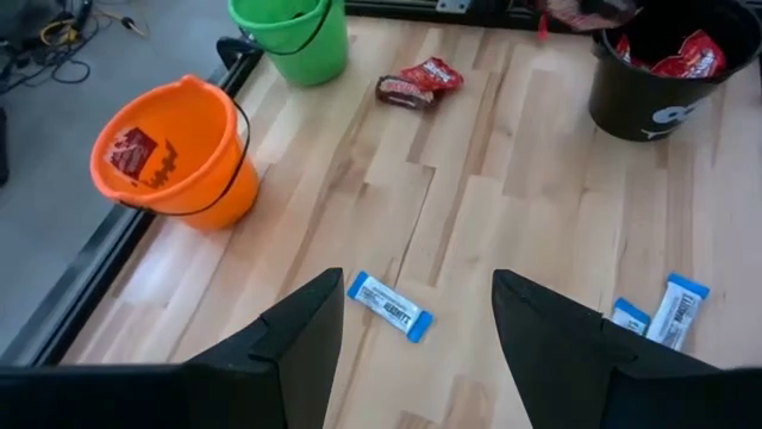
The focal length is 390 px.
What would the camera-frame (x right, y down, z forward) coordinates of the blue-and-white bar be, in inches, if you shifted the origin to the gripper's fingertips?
(-0.2, 3.0, 12.0)
